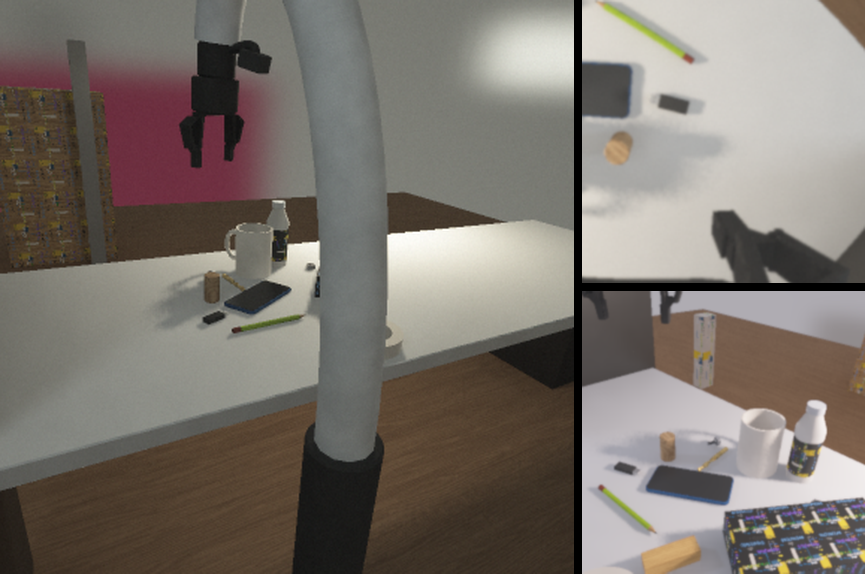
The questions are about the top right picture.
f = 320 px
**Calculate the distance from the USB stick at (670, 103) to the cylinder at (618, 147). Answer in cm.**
8.8 centimeters

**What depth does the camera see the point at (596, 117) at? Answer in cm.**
38.1 centimeters

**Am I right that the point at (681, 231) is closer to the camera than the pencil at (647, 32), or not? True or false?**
False

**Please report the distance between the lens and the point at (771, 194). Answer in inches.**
18.1 inches

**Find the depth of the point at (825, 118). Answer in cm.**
44.8 centimeters

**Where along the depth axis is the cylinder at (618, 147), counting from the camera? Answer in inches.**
13.5 inches

